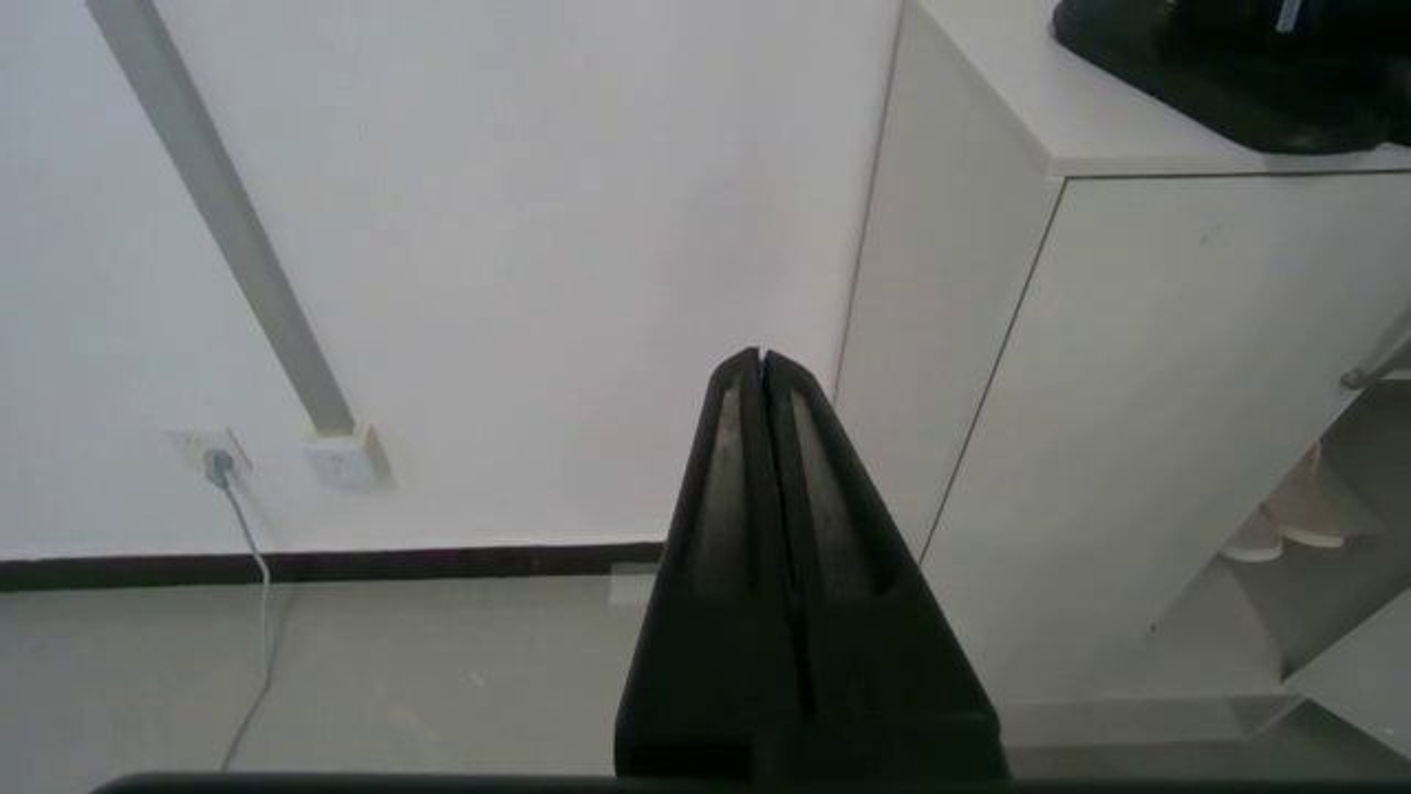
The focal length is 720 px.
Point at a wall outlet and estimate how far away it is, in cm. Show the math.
Position in the image: (345, 455)
Edges: (315, 466), (382, 453)
Apparent size = √((382 − 315)² + (466 − 453)²) = 68 px
True size ≈ 6.7 cm
Depth = focal length × true size ÷ apparent size = 720 × 6.7 ÷ 68 = 70.9 cm
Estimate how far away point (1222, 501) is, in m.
0.471
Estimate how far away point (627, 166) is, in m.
0.558
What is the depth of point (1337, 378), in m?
0.396
